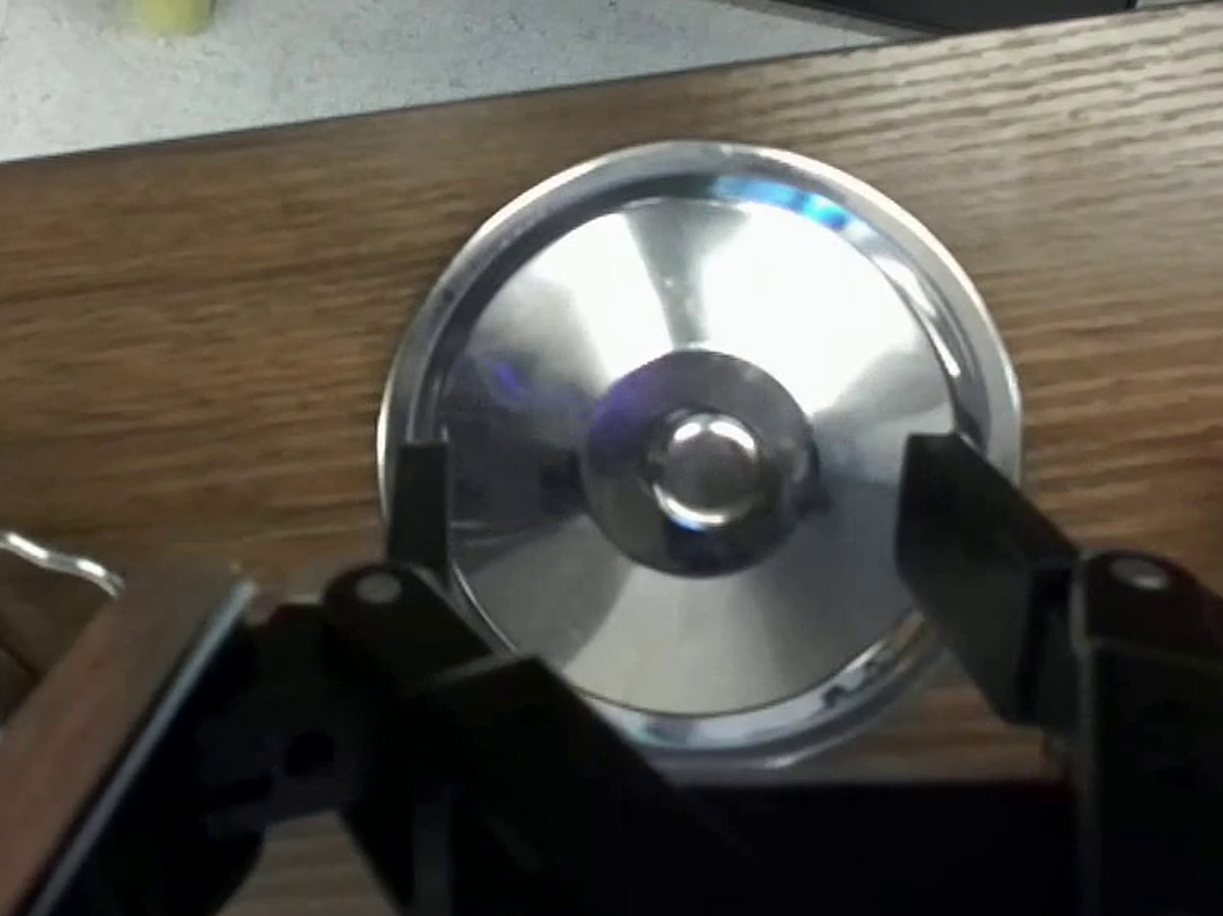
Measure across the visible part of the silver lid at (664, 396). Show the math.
Actual size ≈ 8.5 cm
Edge pixels: (464, 246), (894, 569)
Size in the image = √((894 - 464)² + (569 - 246)²) = 538 px
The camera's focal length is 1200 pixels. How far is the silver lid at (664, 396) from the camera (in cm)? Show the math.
Depth = focal length · actual size / size in the image = 1200 · 8.5 / 538 = 19.0 cm
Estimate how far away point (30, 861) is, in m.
0.086
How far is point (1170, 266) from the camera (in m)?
0.189
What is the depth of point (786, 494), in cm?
18.8
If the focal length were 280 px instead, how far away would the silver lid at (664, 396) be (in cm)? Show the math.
Depth = focal length · actual size / size in the image = 280 · 8.5 / 538 = 4.4 cm
